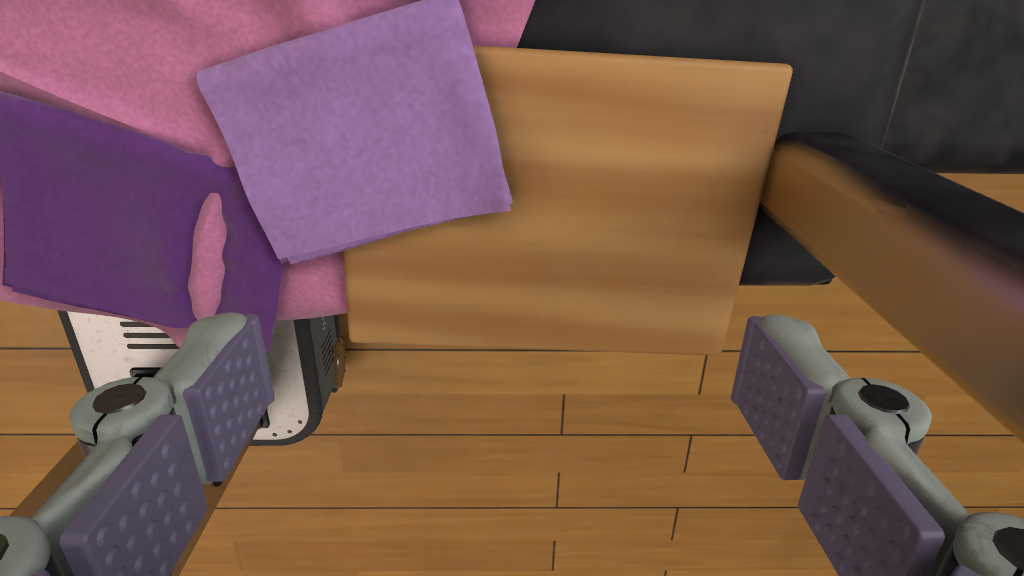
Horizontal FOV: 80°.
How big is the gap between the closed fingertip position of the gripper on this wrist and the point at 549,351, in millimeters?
1232

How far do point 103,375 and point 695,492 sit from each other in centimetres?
133.5

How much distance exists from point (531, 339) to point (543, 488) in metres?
1.257

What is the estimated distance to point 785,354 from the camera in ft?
0.396

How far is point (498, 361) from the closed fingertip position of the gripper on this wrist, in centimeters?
124.2

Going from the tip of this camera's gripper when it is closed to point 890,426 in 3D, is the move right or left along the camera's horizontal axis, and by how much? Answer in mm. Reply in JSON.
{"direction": "right", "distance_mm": 64}

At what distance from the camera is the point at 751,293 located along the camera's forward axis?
1.303 metres

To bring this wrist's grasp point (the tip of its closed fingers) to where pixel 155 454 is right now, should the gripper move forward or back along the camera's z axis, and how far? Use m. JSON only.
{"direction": "back", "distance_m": 0.045}

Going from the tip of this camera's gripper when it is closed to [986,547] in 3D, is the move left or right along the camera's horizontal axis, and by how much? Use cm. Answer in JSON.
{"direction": "right", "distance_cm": 6.3}

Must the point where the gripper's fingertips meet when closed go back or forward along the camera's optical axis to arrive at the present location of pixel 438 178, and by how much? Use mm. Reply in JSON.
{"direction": "forward", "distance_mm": 193}

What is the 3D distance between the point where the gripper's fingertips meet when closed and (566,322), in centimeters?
24.5

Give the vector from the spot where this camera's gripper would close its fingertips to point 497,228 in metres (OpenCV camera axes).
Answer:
(-0.007, -0.049, 0.212)

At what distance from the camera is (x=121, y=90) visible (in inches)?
12.64

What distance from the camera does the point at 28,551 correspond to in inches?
3.00

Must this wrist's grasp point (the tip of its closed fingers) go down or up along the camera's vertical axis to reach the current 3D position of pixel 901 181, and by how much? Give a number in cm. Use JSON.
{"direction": "up", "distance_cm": 6.0}

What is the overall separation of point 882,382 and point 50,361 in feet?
5.442

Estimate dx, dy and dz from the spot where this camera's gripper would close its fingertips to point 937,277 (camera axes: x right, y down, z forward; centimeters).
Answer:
(14.8, -1.9, 7.1)

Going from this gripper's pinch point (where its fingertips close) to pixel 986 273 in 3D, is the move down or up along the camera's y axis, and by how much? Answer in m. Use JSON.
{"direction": "up", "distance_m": 0.020}

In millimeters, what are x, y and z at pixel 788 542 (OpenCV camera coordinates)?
(747, 687, 1650)

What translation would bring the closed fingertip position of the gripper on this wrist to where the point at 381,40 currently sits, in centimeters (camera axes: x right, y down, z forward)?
(-6.2, -13.5, 15.8)
